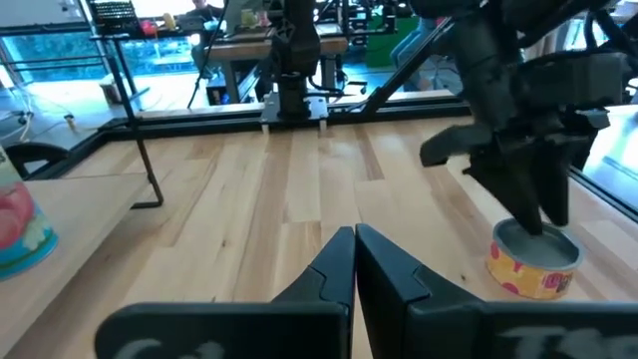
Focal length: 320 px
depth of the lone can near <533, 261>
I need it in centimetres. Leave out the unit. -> 26
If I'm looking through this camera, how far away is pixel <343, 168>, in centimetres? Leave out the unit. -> 46
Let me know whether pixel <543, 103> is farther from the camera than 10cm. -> yes
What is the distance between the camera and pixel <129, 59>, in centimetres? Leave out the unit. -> 376
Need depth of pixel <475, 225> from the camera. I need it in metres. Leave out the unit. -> 0.34
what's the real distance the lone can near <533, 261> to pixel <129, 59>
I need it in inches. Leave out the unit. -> 178
